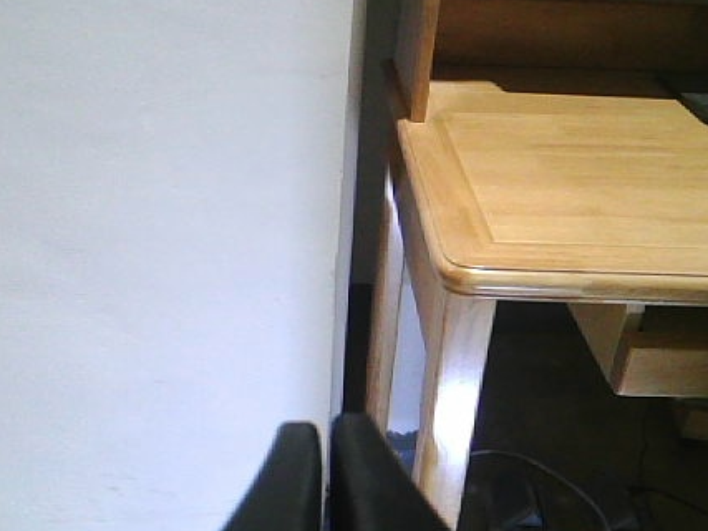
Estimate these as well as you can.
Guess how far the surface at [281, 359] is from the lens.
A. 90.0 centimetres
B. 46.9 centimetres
A

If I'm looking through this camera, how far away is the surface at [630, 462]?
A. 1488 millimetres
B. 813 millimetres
A

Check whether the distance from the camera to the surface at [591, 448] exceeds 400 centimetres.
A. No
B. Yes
A

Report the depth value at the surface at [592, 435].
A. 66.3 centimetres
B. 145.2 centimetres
B

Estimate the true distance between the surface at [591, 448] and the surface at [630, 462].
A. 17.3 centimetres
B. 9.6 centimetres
B

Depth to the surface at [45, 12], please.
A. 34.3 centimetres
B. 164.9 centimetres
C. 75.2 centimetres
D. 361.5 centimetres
C

